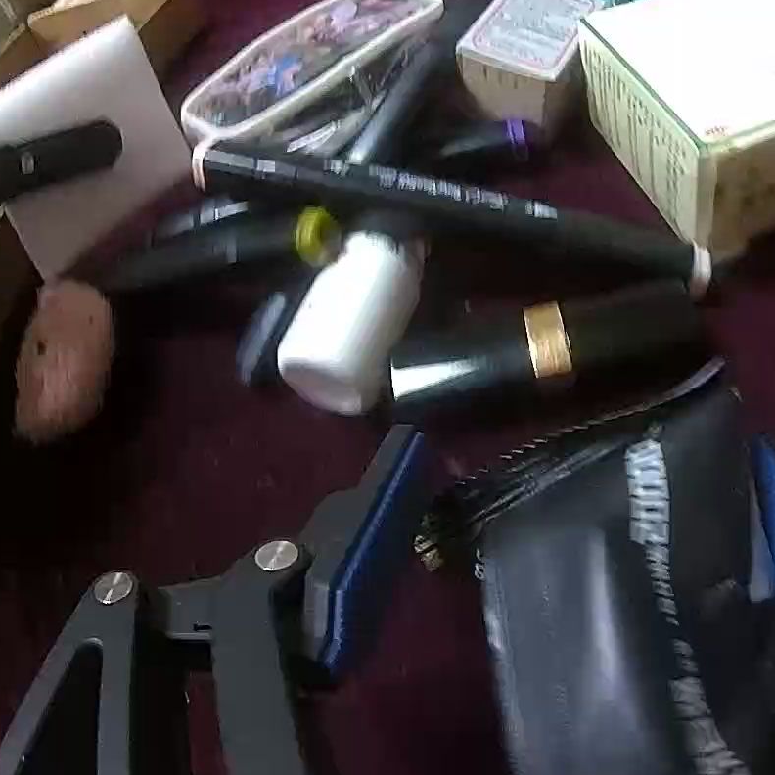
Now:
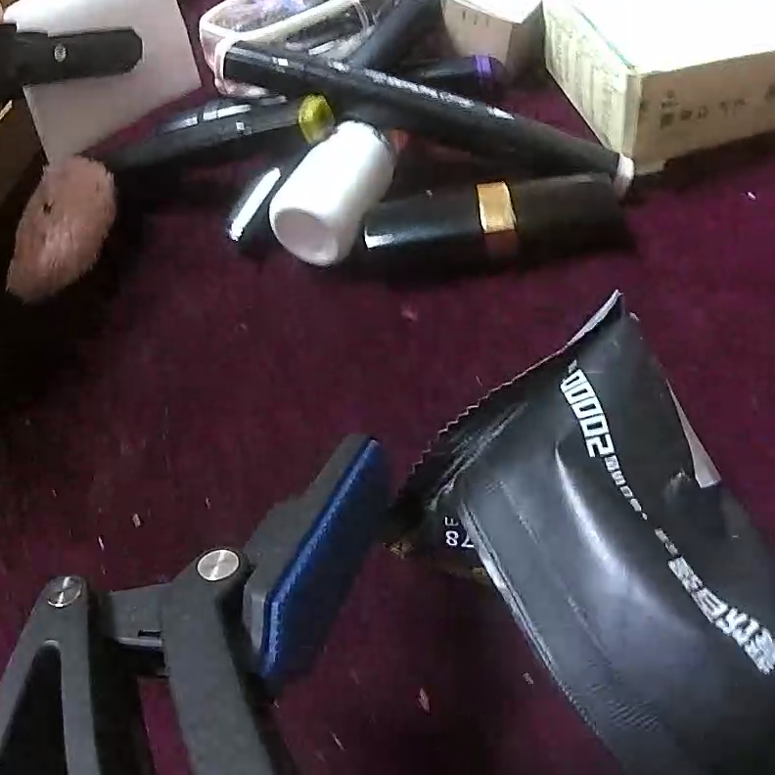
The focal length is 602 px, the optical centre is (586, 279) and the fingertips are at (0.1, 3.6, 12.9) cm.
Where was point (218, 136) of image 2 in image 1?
[210, 259]
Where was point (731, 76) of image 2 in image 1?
out of view
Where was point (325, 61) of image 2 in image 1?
[320, 159]
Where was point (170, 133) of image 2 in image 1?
[166, 242]
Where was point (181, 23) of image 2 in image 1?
[165, 107]
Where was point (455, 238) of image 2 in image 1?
[499, 381]
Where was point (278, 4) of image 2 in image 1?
[265, 81]
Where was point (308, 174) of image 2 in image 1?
[315, 314]
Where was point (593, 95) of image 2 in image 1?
[654, 170]
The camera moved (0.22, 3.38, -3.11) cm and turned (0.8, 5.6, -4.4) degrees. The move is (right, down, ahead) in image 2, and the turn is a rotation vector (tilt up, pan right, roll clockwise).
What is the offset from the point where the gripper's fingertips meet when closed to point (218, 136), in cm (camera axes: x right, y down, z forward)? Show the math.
Match in image 1: (210, 259)
Lens distortion: too large to triangulate
Depth ≈ 17.2 cm
Right of the camera ≈ -12.4 cm
Down from the camera ≈ -4.8 cm
From the fingertips = (right, down, depth) - fingertips = (-12.4, -4.8, 17.2) - (0.1, 3.6, 12.9) = (-12.5, -8.4, 4.3) cm
Between the fingers? no
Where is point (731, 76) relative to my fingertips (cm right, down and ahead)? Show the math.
Match in image 1: out of view, so can't triangulate
Depth ≈ 18.2 cm
Right of the camera ≈ 4.7 cm
Down from the camera ≈ -6.5 cm
From the fingertips = (right, down, depth) - fingertips = (4.7, -6.5, 18.2) - (0.1, 3.6, 12.9) = (4.6, -10.1, 5.3) cm
Between the fingers? no
